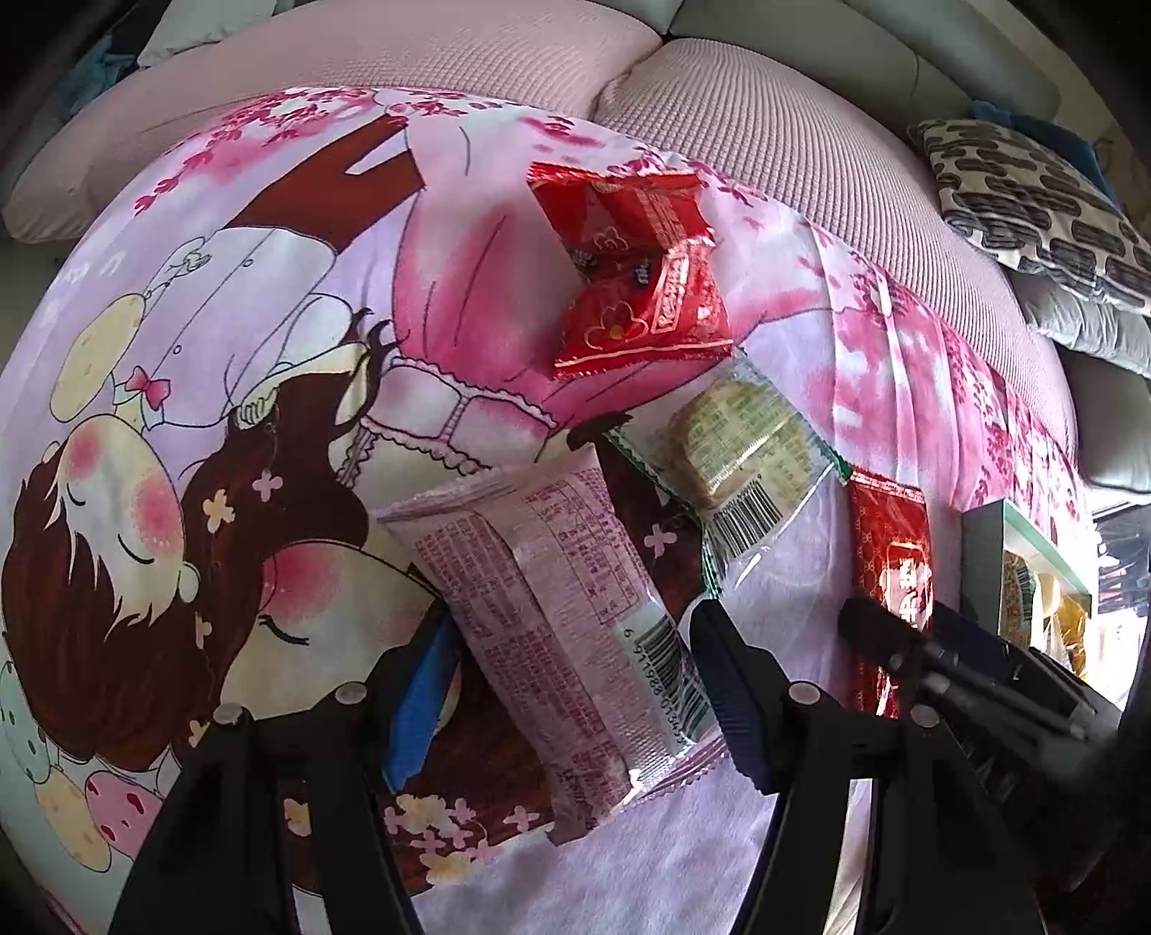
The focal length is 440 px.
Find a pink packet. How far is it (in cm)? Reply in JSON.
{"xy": [549, 592], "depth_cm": 10.2}
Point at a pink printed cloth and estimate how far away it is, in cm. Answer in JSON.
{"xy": [309, 323], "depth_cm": 12.4}
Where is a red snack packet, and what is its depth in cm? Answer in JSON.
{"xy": [641, 242], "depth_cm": 11.4}
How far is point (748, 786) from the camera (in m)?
0.12
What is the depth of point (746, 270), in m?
0.18
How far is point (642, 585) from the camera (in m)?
0.11
